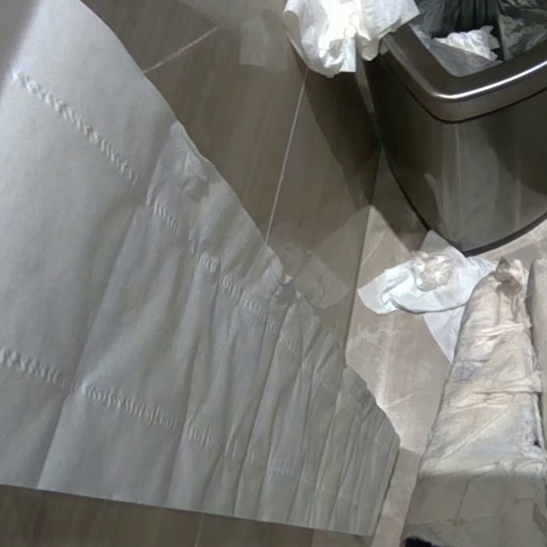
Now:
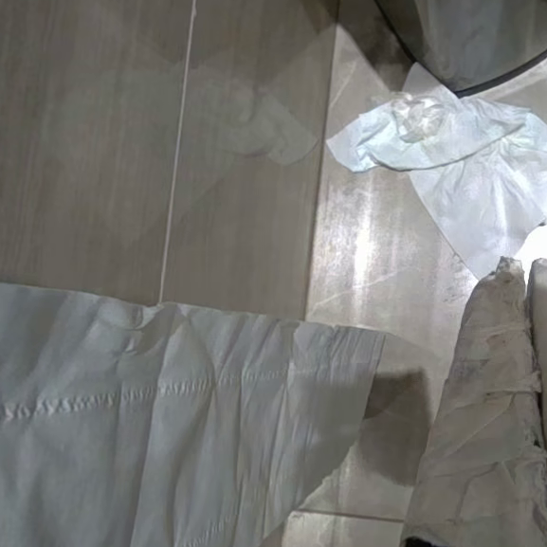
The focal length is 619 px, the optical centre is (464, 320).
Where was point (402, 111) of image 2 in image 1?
[419, 266]
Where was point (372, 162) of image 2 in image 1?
[393, 306]
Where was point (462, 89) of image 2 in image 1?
[467, 250]
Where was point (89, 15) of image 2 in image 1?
[228, 165]
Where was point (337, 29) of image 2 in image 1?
[371, 209]
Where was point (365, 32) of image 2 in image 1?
[392, 211]
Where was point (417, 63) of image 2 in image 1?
[432, 231]
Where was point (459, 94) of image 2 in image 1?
[465, 254]
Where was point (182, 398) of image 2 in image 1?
[287, 354]
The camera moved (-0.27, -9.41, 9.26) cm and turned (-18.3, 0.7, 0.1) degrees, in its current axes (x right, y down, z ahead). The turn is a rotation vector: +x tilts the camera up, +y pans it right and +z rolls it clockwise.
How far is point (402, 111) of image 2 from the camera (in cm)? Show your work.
Match in image 1: (419, 266)
Lens distortion: small
With the camera's turn undone = (419, 266) rotated by (18.3, -0.7, -0.1) degrees = (407, 54)
Disparity in y = 54 - 111 = -57 px
Pixels from centre = 54 - 320 = -266 px
Depth = (focal length × move down - pixels from centre × move ahead) / disparity = (619 × (-9.41) - (-266) × 9.26) / (-57) = (-5824.79 - (-2463.16)) / (-57) = -3361.63 / (-57) = 59.0 cm
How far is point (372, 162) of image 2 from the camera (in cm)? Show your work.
Match in image 1: (393, 306)
Lens distortion: small
With the camera's turn undone = (393, 306) rotated by (18.3, -0.7, -0.1) degrees = (380, 100)
Disparity in y = 100 - 162 = -62 px
Pixels from centre = 100 - 320 = -220 px
Depth = (focal length × move down - pixels from centre × move ahead) / disparity = (619 × (-9.41) - (-220) × 9.26) / (-62) = (-5824.79 - (-2037.2)) / (-62) = -3787.59 / (-62) = 61.1 cm
